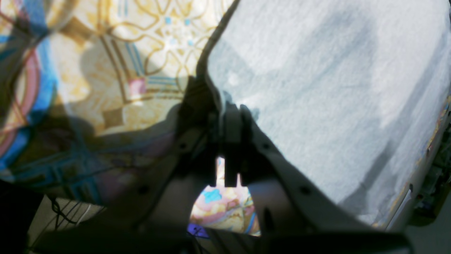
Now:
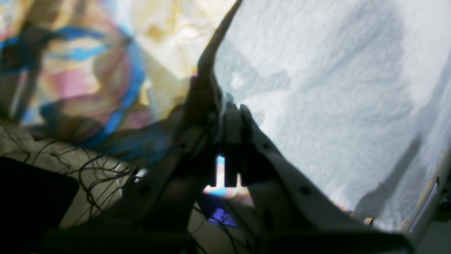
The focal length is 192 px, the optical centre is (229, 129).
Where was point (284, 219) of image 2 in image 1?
on the gripper
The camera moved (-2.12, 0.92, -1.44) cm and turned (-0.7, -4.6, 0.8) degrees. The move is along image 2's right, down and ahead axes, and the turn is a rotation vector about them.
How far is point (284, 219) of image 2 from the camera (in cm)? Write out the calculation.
Match in image 1: it moves with the camera, so can't triangulate
Depth by eye ≈ 6.5 cm
